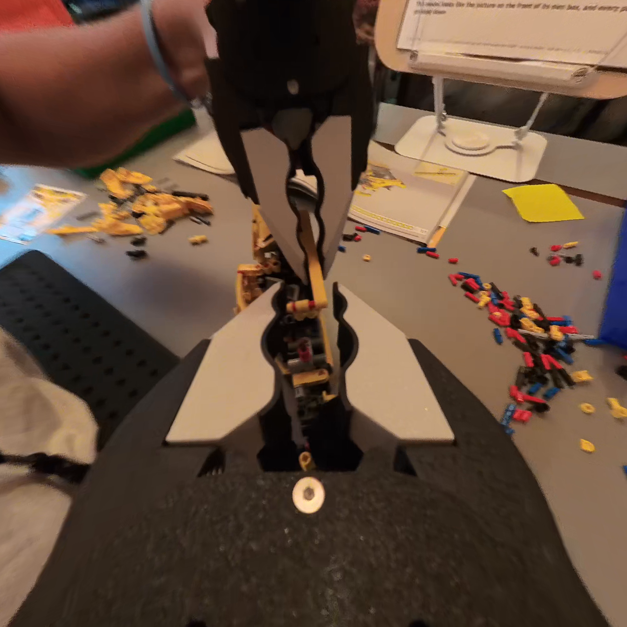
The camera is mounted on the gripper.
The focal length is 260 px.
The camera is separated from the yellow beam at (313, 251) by 19 centimeters.
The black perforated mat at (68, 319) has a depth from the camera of 30 centimeters.
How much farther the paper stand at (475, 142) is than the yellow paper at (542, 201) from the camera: 8 centimeters.
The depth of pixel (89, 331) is 29 centimeters.
